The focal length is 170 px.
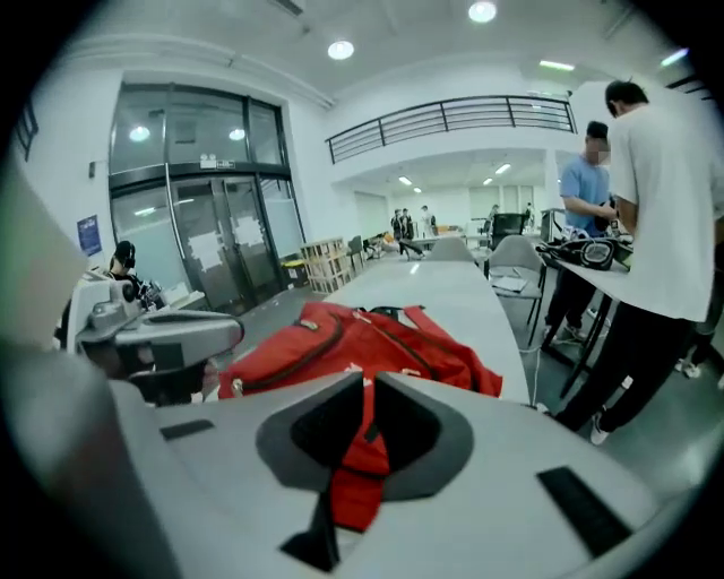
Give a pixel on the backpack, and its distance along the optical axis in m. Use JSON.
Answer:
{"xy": [372, 334], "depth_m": 0.303}

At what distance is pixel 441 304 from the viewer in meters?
0.536

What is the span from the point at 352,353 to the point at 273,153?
4762 millimetres

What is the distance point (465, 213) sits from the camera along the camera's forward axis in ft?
18.277

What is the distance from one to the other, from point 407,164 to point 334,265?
3161 millimetres

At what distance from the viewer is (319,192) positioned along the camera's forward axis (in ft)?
12.696

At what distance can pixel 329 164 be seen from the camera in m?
4.059

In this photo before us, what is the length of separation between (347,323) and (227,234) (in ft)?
10.852

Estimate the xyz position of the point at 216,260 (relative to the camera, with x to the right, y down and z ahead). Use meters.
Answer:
(-2.500, -0.461, 2.265)

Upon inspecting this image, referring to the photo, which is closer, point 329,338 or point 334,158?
point 329,338

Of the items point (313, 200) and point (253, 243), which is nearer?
point (253, 243)

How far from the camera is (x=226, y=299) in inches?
96.48

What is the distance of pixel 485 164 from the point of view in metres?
3.369

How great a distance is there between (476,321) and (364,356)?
0.331 metres

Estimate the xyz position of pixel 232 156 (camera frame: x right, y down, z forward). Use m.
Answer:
(-2.615, -2.554, 2.280)

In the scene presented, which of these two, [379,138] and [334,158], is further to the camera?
[334,158]

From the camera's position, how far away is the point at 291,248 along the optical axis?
370.0cm

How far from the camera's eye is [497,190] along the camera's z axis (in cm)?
485.0
